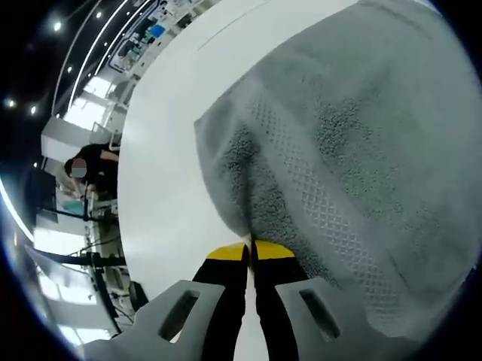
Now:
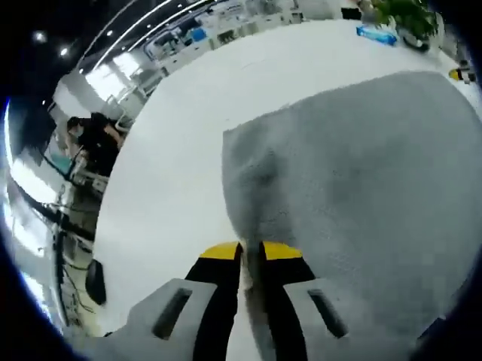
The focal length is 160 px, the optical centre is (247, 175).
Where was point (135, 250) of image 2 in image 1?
[159, 256]
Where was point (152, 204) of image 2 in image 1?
[159, 208]
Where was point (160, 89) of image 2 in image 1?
[136, 96]
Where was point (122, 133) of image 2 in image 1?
[117, 152]
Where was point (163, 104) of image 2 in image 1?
[142, 110]
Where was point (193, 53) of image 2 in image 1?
[157, 49]
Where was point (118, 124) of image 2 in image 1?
[112, 145]
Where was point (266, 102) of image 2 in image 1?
[231, 70]
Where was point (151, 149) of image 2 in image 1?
[144, 156]
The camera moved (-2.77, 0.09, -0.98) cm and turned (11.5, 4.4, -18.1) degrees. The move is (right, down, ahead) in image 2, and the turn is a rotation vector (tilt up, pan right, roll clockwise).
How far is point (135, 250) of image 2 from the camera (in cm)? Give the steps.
Same point in image 1: (159, 256)
Lens distortion: too large to triangulate
Depth: about 17.9 cm
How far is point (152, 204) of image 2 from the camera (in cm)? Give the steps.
Same point in image 1: (159, 208)
Lens distortion: too large to triangulate
Depth: about 21.5 cm
